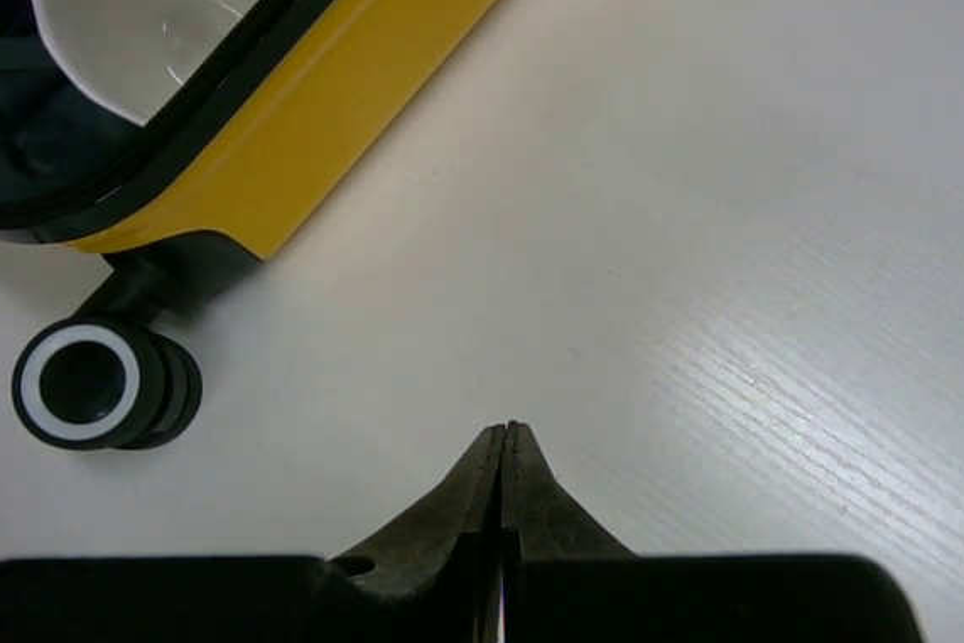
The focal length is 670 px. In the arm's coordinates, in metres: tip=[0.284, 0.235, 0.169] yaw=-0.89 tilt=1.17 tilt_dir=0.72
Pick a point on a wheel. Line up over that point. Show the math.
Wheel: at (97, 382)
Spot straight below the gripper: (547, 492)
Offset right in the image ≈ -0.173 m
Offset up in the image ≈ 0.040 m
Image right, in the arm's axes = (cos(yaw), sin(yaw)) = (cos(-0.89), sin(-0.89)) = (0.629, -0.777)
Image up, in the arm's axes = (-sin(yaw), cos(yaw)) = (0.777, 0.629)
Move = offset right * image right + offset up * image up = -0.173 * (0.629, -0.777) + 0.040 * (0.777, 0.629) = (-0.078, 0.160) m
Goal = tip + move = (0.284, 0.235) + (-0.078, 0.160) = (0.206, 0.395) m
Length of the move = sqrt((-0.078)^2 + 0.160^2) = 0.178 m
Already lined up (within 0.02 m)? 0.178 >= 0.02, so no
